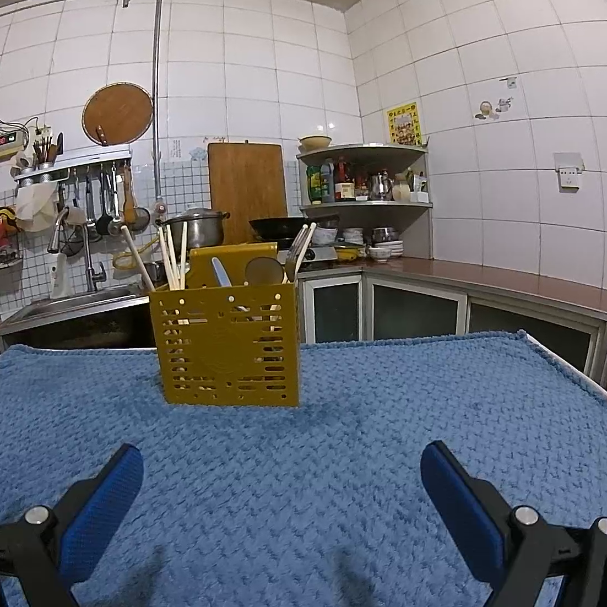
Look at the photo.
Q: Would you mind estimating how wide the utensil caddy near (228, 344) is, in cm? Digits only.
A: 15.1
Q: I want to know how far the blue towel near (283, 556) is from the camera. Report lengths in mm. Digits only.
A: 176
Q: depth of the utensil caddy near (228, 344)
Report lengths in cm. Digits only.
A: 34.0
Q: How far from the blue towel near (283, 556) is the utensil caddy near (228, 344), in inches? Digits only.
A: 8.5
